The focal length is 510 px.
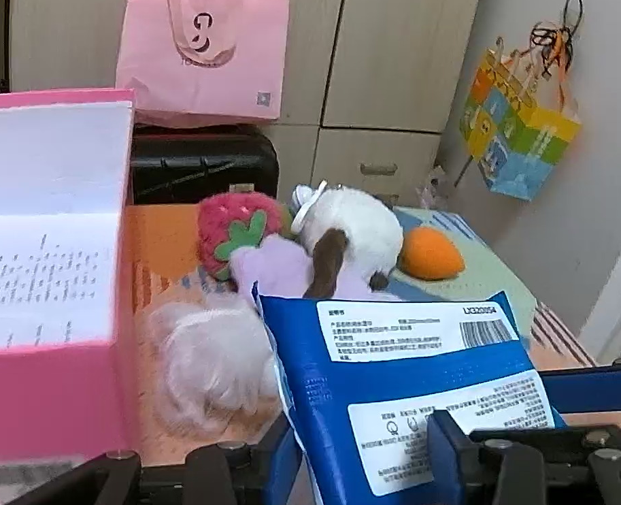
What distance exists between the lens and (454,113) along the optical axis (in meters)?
1.252

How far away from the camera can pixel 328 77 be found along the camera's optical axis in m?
1.114

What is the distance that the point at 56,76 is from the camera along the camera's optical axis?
912mm

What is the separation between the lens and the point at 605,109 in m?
0.762

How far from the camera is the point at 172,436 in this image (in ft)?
0.790

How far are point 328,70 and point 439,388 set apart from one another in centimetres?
104.4

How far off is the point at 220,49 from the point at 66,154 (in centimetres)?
60.1

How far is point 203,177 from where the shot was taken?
904 millimetres

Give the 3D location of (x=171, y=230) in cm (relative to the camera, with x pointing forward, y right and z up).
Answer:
(41.1, -11.5, 2.0)

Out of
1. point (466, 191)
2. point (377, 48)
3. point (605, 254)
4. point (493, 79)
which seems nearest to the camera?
point (605, 254)

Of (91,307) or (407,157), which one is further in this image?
(407,157)

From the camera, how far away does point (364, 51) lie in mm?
1103

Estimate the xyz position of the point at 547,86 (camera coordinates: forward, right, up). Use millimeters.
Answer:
(853, 439, 326)

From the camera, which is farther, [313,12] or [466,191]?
[466,191]

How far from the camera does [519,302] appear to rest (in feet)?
1.307

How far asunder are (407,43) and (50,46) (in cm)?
79.4

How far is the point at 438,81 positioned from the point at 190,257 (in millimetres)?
1014

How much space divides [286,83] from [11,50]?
0.610 meters

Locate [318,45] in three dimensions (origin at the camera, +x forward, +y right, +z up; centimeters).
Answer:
(106.3, 1.0, 46.0)

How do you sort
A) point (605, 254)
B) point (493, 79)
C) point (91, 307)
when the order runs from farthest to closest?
point (493, 79)
point (605, 254)
point (91, 307)

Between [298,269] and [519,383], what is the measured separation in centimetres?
17.1

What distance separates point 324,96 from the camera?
1.139 metres

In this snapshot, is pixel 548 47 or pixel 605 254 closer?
pixel 605 254
